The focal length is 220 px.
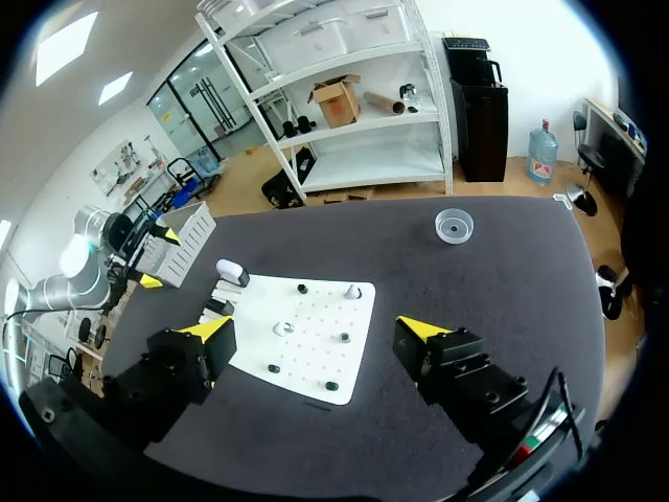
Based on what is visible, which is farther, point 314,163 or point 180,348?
point 314,163

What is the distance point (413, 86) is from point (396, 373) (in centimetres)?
152.8

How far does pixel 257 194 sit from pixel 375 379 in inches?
92.41

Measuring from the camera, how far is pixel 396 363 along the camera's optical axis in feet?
0.694

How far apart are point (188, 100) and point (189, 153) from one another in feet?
4.078

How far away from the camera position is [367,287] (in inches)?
11.24

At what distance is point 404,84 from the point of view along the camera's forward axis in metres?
1.196

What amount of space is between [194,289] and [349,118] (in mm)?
1174

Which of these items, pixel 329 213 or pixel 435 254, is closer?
pixel 435 254

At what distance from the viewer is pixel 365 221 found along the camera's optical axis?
1.227 ft

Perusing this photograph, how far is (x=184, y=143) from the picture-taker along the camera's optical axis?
3662 mm

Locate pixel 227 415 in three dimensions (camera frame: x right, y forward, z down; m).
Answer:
(-0.134, 0.223, 0.245)

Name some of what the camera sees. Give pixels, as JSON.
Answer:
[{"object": "small clear dish", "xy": [453, 225]}]

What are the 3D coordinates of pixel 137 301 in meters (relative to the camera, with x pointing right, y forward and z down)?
(-0.591, 0.510, 0.186)

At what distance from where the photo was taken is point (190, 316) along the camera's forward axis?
14.90 inches

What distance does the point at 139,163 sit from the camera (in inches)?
120.78

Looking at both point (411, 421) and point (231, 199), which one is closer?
point (411, 421)

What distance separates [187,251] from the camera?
491mm
